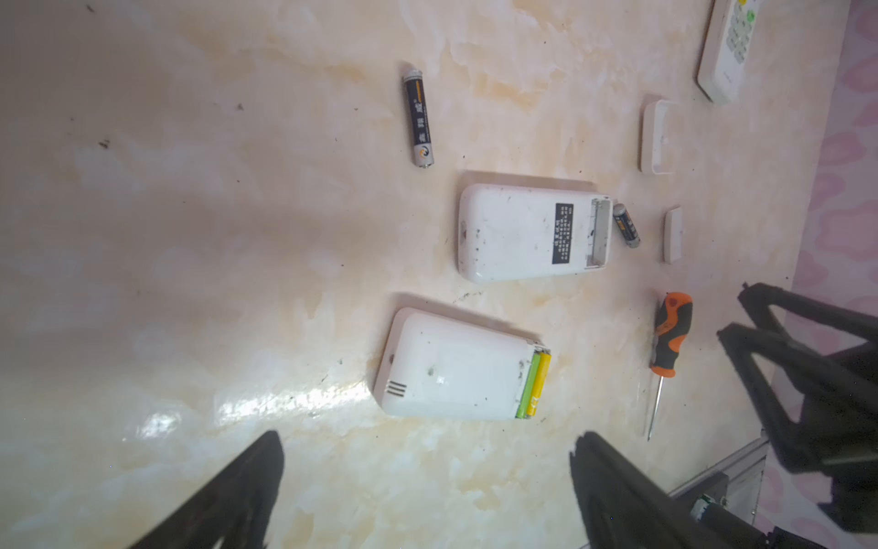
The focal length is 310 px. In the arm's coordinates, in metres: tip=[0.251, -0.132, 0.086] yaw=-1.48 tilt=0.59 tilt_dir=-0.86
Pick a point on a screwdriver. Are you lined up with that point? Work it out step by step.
Screwdriver: pixel (675, 311)
Spot straight below the gripper: (350, 357)
Gap right in the picture ≈ 0.307 m
Gap up in the picture ≈ -0.010 m (measured in the arm's xy plane; from this camera angle, the point appears above the landing spot)
Picture right, in the arm's axes = (cos(yaw), sin(yaw)) = (cos(-1.48), sin(-1.48)) = (0.091, -0.996)
Picture up, in the arm's axes = (-sin(yaw), cos(yaw)) = (0.996, 0.091)
Move = gap right × picture right + gap up × picture up = 0.307 × (0.091, -0.996) + (-0.010) × (0.996, 0.091) = (0.018, -0.307) m
Target = tip + move = (0.251, -0.132) + (0.018, -0.307) = (0.269, -0.439) m
Distance to move = √(0.018² + (-0.307)²) = 0.308 m
Lined up (within 0.02 m)? 0.308 ≥ 0.02, so no
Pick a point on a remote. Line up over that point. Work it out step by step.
Remote: pixel (733, 19)
Spot straight below the gripper: (350, 357)
Gap right in the picture ≈ 0.346 m
Gap up in the picture ≈ 0.237 m
Picture right, in the arm's axes = (cos(yaw), sin(yaw)) = (cos(-1.48), sin(-1.48)) = (0.091, -0.996)
Picture up, in the arm's axes = (-sin(yaw), cos(yaw)) = (0.996, 0.091)
Move = gap right × picture right + gap up × picture up = 0.346 × (0.091, -0.996) + 0.237 × (0.996, 0.091) = (0.268, -0.323) m
Target = tip + move = (0.251, -0.132) + (0.268, -0.323) = (0.519, -0.455) m
Distance to move = √(0.268² + (-0.323)²) = 0.420 m
Already lined up (within 0.02 m)? 0.420 ≥ 0.02, so no
